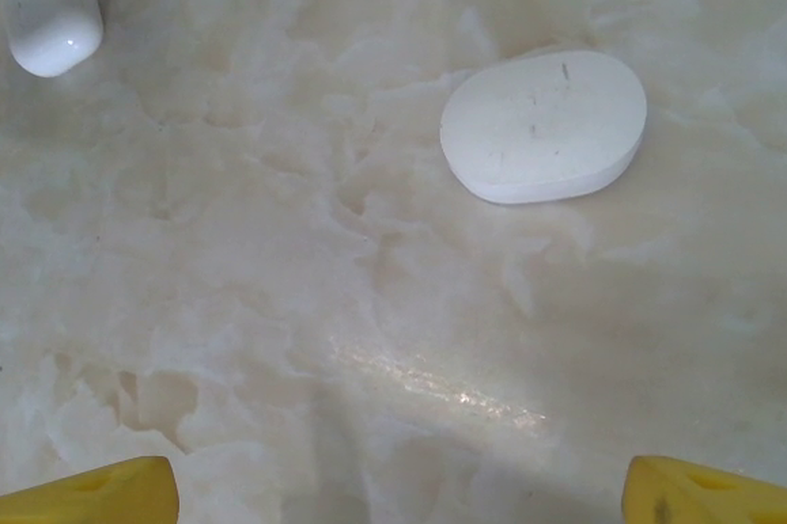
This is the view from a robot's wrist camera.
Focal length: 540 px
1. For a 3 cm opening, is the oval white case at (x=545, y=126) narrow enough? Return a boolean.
false
